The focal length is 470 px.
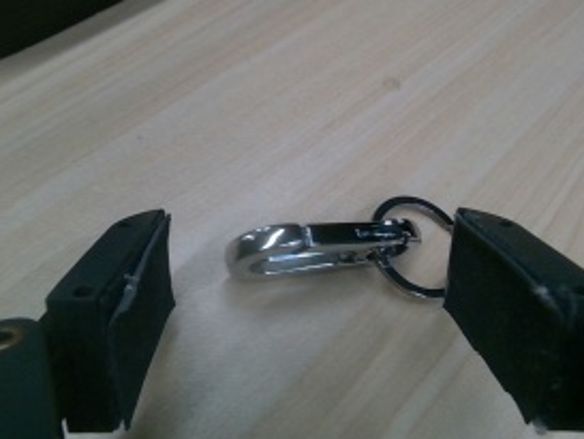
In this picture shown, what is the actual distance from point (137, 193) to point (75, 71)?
4.8 centimetres

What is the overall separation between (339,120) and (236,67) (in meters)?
0.04

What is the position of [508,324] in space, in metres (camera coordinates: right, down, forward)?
(0.036, 0.017, 0.079)

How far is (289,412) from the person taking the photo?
107 mm

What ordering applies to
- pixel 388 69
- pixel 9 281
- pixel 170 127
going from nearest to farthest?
1. pixel 9 281
2. pixel 170 127
3. pixel 388 69

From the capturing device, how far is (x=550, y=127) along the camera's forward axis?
16.4 centimetres

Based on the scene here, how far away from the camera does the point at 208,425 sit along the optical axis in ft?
0.34

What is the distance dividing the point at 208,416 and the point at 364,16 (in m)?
0.15

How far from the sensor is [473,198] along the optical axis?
0.474 ft

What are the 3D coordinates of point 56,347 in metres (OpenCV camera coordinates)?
(-0.033, 0.018, 0.064)

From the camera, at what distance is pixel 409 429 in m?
0.11

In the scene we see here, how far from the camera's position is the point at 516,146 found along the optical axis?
0.16 metres

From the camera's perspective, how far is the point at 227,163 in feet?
0.44

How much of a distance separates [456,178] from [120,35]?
4.64 inches

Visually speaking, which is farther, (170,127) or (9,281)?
(170,127)

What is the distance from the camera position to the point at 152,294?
8.2cm

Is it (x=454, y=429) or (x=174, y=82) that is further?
(x=174, y=82)
